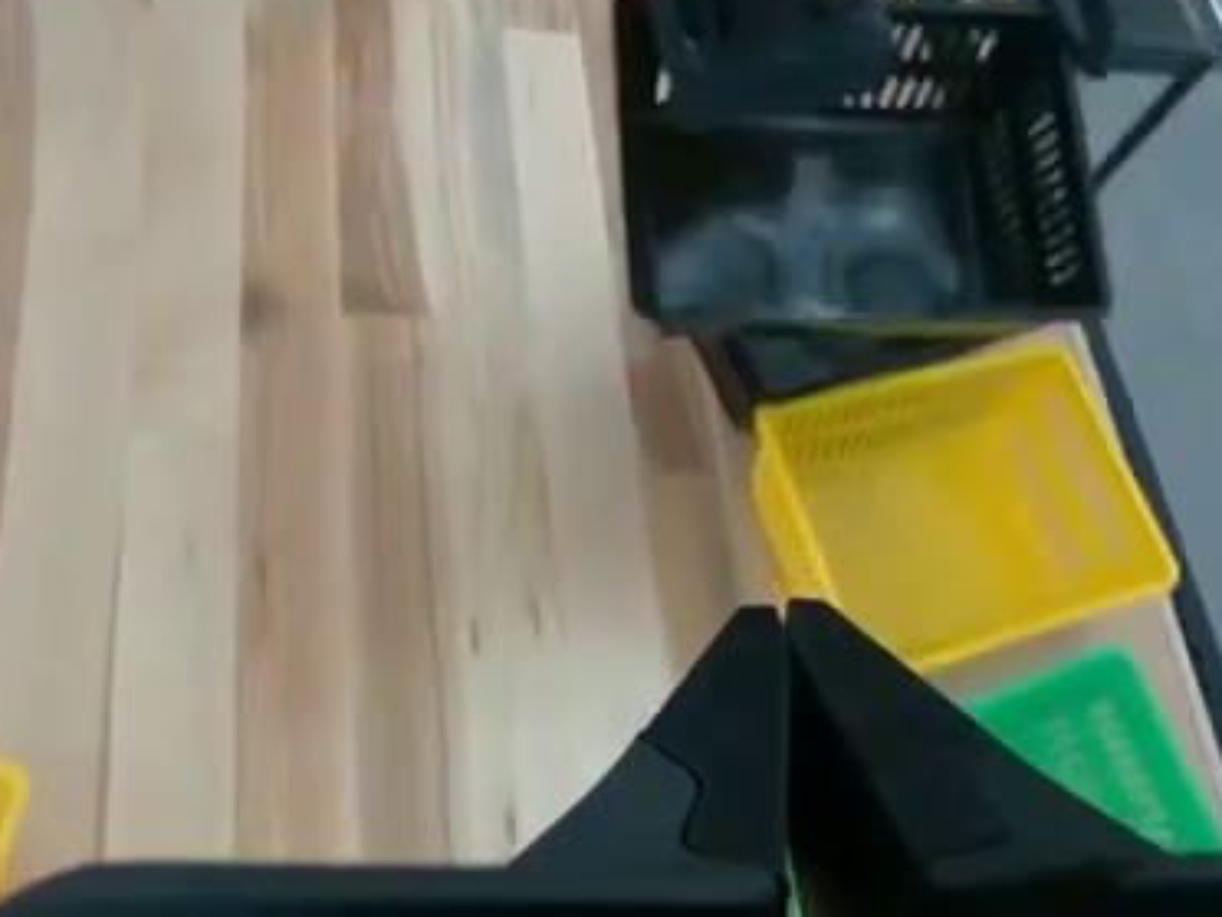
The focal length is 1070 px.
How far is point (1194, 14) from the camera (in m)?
2.210
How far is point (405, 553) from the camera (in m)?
0.454
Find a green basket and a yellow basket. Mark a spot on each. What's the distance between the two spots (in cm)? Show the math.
Green basket: at (1079, 724), depth: about 40.9 cm
Yellow basket: at (947, 497), depth: about 49.7 cm
Gap in the image plane: about 9.0 cm
Depth gap = 49.7 - 40.9 = 8.8 cm
Total distance = sqrt(gap in the image plane^2 + depth gap^2) = sqrt(9.0^2 + 8.8^2) = 12.6 cm
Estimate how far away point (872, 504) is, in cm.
48.7
